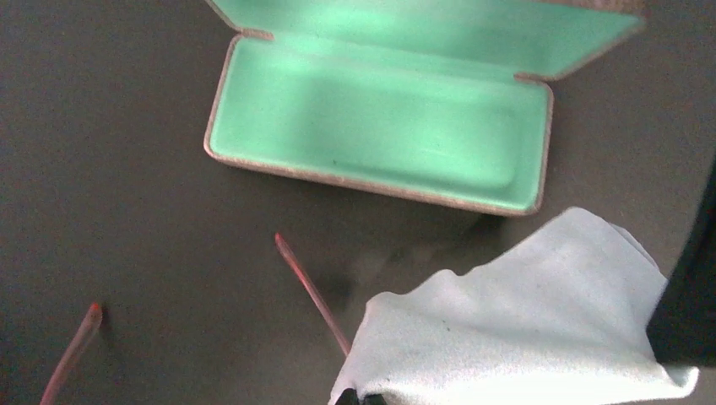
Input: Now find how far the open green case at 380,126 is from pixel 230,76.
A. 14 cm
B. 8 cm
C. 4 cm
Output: B
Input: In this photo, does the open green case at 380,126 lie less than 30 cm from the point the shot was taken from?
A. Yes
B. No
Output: A
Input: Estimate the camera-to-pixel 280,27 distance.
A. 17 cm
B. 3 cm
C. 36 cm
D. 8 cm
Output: A
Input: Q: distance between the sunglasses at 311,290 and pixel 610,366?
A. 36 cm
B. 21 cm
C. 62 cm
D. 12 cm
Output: D
